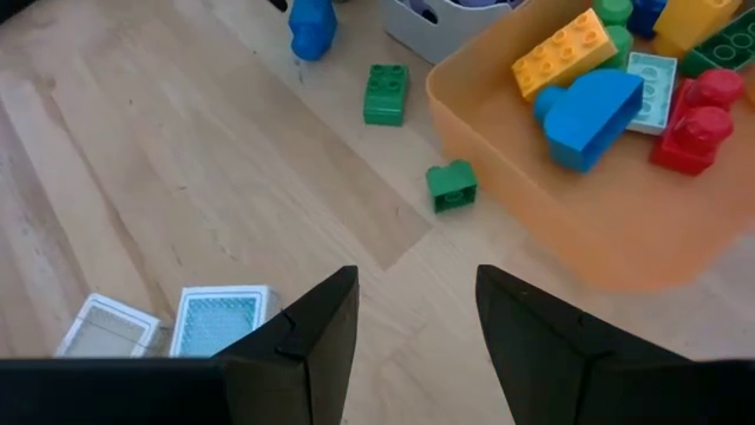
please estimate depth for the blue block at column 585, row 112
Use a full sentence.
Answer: From where the picture was taken, the blue block at column 585, row 112 is about 25.0 cm away.
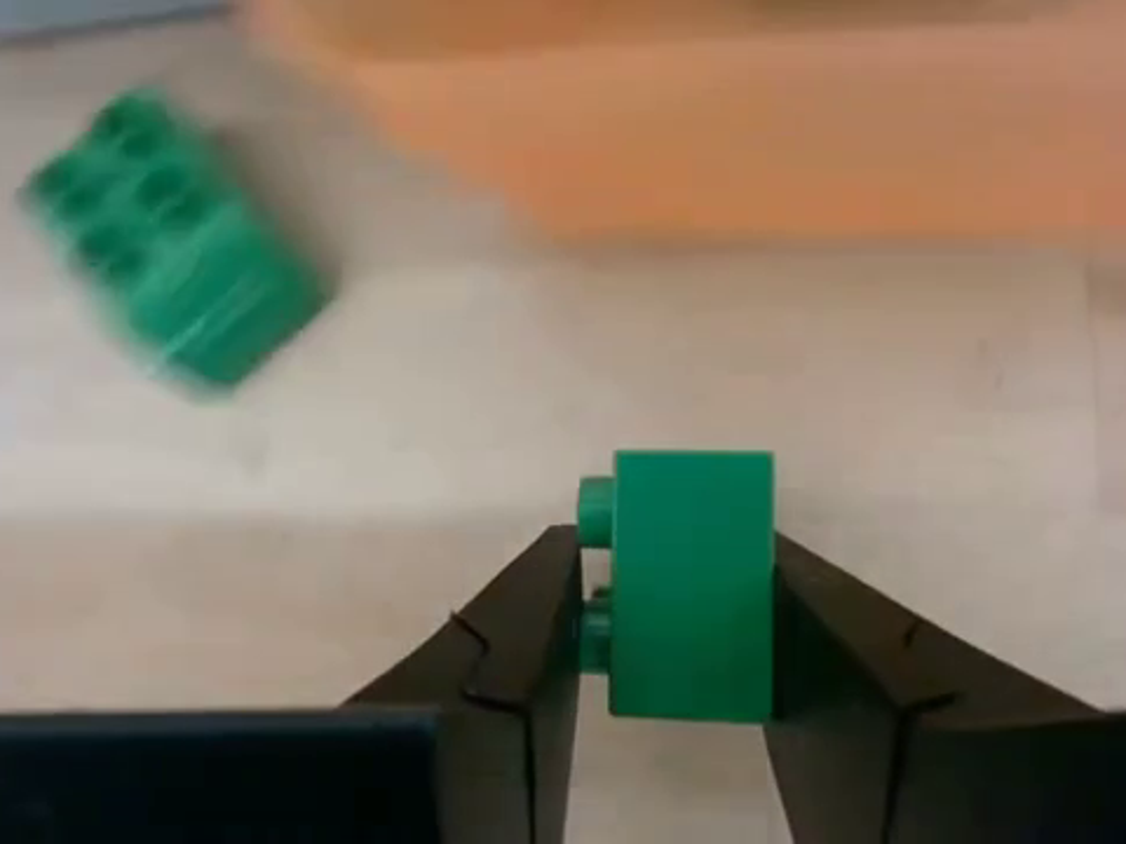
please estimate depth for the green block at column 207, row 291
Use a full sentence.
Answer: From where the picture was taken, the green block at column 207, row 291 is about 13.8 cm away.
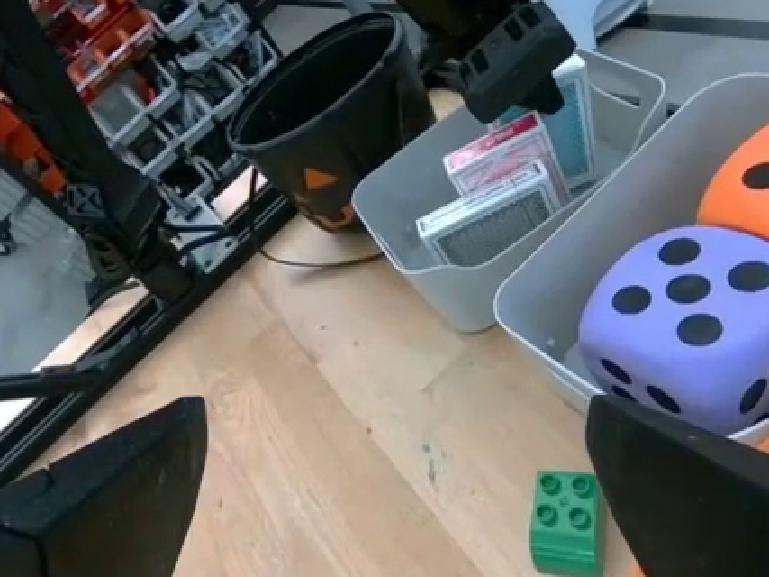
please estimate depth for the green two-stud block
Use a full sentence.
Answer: From where the picture was taken, the green two-stud block is about 28.4 cm away.
